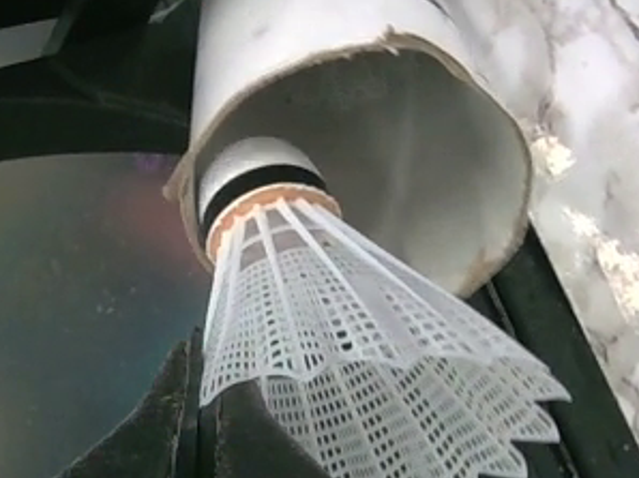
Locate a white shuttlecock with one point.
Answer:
[380, 356]

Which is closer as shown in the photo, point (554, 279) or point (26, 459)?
point (554, 279)

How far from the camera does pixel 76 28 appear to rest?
221 mm

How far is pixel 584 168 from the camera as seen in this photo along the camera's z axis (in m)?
0.388

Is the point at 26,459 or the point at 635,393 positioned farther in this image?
the point at 26,459

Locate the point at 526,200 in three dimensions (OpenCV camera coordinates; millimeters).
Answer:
(40, -8, 169)

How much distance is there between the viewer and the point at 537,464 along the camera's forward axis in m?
0.396

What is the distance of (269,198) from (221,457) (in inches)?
2.80

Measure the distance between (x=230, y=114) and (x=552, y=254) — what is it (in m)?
0.259

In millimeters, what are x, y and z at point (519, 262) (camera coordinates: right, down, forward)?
(94, 11, 408)

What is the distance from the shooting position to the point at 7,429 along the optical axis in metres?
0.621

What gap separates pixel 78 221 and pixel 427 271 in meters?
0.446

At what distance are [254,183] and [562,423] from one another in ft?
0.922

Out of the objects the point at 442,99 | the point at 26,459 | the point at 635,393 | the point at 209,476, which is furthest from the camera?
the point at 26,459

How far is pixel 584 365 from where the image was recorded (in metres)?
0.388

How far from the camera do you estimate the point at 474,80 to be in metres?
0.151

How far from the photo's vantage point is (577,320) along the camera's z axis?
389mm

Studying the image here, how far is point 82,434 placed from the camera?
570 millimetres
